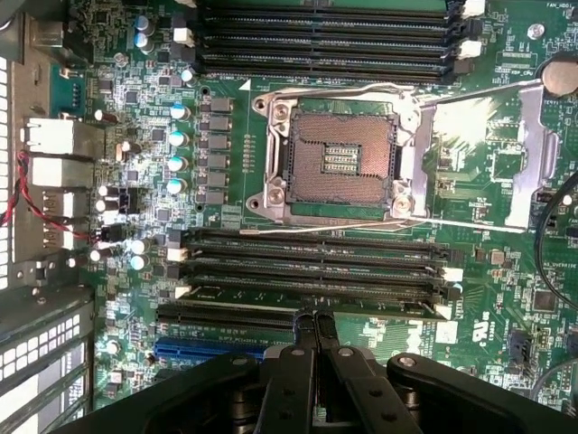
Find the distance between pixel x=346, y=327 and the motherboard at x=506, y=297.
The distance is about 9.2 centimeters.

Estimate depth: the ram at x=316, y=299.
It's roughly 20.4 centimeters from the lens.

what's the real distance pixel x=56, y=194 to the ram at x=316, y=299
Around 15.6 centimeters.

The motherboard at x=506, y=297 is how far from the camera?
The depth is 20.0 centimeters.

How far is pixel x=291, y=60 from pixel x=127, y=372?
Around 20.9 centimeters, point to point.

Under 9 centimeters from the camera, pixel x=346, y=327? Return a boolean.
false

